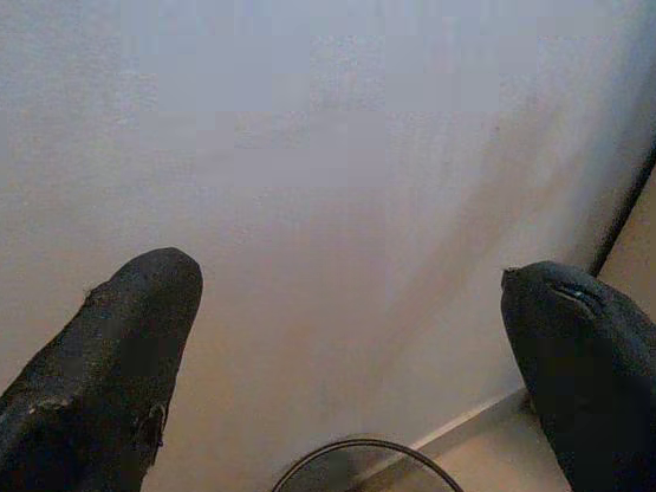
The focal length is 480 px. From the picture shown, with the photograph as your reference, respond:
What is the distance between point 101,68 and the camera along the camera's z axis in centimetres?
19.5

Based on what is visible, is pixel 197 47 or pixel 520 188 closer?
pixel 197 47

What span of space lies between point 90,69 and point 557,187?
1.360 ft

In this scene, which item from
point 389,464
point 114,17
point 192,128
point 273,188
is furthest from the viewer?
point 389,464

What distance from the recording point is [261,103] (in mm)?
244

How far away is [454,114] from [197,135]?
0.183 meters

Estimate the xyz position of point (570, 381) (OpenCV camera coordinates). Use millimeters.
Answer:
(39, 22, 79)

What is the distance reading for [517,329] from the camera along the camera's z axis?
0.097 metres

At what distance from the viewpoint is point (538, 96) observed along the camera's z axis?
1.206ft

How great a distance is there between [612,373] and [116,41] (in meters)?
0.203

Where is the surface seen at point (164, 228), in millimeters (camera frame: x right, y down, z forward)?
(-89, -9, 261)

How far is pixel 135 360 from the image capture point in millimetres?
70

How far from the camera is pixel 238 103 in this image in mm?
237

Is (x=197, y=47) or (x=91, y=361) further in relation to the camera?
(x=197, y=47)

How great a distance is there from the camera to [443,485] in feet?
2.060

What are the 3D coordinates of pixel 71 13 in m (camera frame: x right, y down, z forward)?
(-0.097, -0.088, 0.178)

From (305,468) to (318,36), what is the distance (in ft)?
1.587

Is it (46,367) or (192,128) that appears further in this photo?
(192,128)

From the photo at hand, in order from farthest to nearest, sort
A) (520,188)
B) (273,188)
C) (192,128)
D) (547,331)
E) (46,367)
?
(520,188) > (273,188) > (192,128) > (547,331) > (46,367)

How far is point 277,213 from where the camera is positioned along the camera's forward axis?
0.301 m

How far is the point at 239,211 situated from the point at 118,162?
7.8cm

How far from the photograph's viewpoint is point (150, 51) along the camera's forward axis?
20.1cm

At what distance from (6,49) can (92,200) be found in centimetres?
7.4
